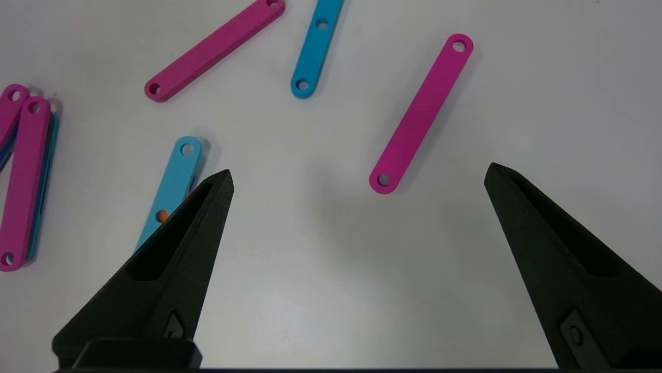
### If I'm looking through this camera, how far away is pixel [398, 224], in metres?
0.235

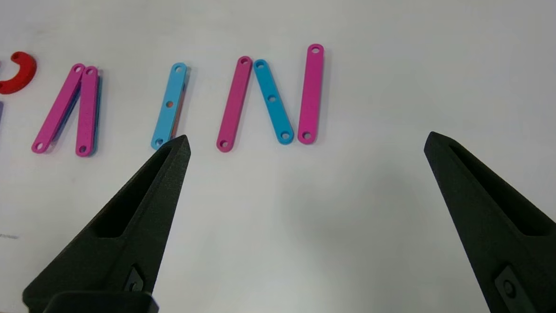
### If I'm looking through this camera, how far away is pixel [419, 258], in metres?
0.276

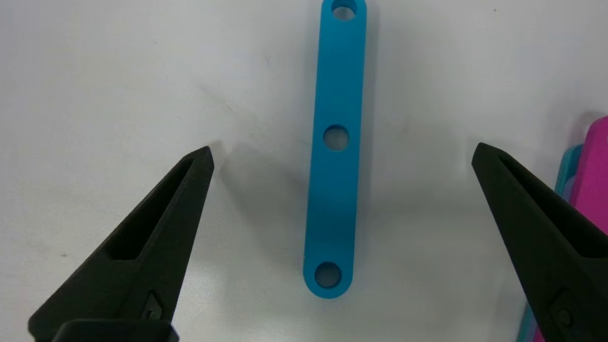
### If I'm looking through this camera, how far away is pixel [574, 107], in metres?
0.132

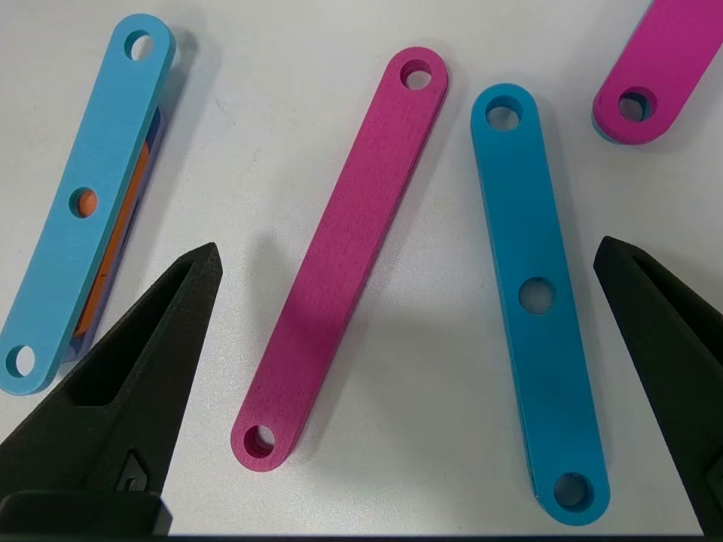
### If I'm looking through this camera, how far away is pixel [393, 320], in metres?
0.139

